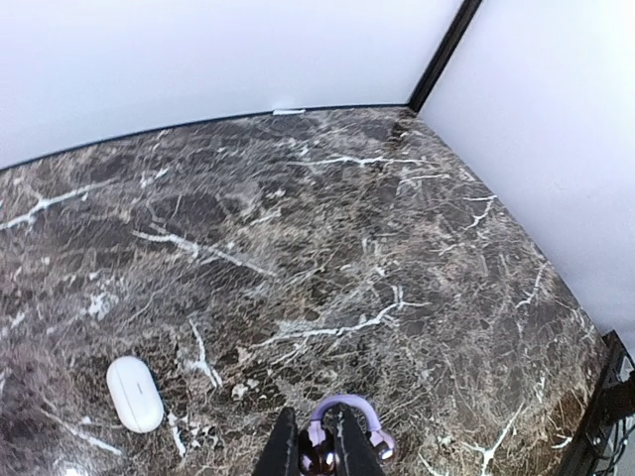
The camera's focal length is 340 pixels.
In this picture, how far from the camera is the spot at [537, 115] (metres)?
0.577 m
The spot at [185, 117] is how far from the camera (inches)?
19.6 in
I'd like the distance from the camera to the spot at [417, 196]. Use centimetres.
53.3 cm
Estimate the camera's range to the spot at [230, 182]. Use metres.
0.431 m
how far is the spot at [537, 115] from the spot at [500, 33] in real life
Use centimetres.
20.2 cm
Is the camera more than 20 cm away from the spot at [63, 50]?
yes
